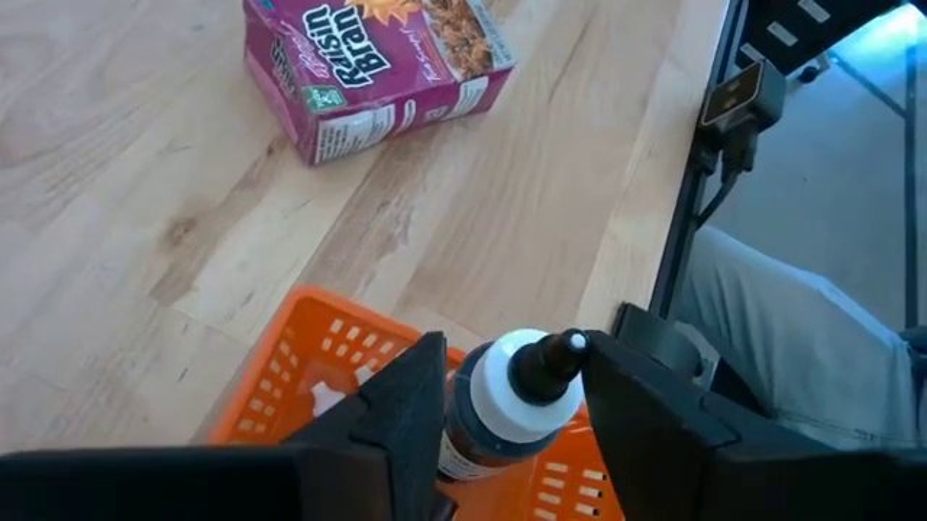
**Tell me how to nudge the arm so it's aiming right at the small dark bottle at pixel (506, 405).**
left by 0.1 centimetres, down by 1.3 centimetres

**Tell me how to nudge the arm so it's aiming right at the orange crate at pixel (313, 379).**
left by 7.5 centimetres, down by 5.7 centimetres

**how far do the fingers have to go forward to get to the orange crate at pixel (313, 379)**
7.1 centimetres

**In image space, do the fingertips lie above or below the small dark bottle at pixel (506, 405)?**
above

